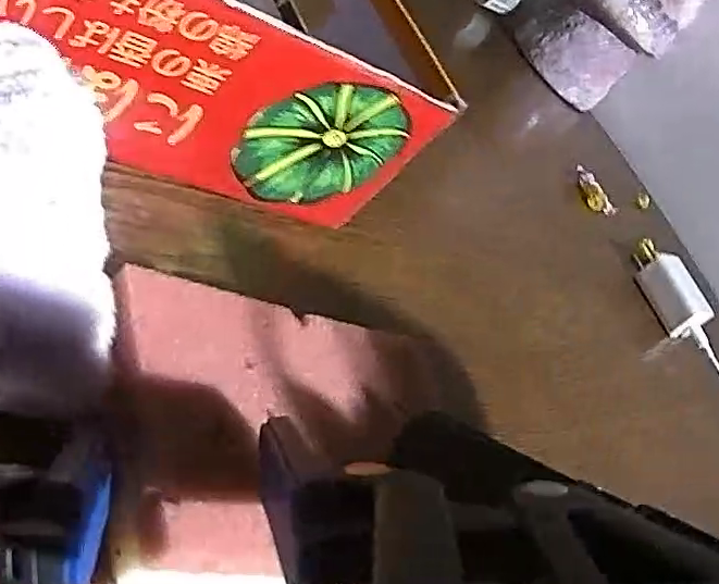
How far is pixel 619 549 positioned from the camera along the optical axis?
0.307 ft

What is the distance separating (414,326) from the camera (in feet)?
1.050

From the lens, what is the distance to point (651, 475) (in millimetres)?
398

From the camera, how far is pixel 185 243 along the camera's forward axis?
0.835 feet

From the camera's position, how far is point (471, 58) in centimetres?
64.8

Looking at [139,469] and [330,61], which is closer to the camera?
[139,469]

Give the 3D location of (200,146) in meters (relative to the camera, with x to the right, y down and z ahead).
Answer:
(-0.051, -0.047, 0.258)

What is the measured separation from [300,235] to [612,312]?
266 mm

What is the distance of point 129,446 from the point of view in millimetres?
155

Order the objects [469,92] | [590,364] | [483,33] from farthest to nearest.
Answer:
[483,33], [469,92], [590,364]

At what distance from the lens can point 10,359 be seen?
153 mm

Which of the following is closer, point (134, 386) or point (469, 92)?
point (134, 386)

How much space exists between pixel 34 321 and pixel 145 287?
29 mm

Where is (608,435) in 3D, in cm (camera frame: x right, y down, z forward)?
(12.6, 7.1, 38.7)

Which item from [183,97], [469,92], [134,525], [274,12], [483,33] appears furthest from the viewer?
[483,33]

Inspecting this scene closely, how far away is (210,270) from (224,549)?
0.119m

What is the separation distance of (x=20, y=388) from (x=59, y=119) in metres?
0.063

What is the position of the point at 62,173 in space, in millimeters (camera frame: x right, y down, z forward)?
(-65, -26, 169)

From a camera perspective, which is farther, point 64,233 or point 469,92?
point 469,92

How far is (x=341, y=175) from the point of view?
0.292 meters

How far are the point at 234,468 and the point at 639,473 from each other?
28.3cm

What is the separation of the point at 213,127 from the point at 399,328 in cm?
10.8

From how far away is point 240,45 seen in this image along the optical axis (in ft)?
0.743
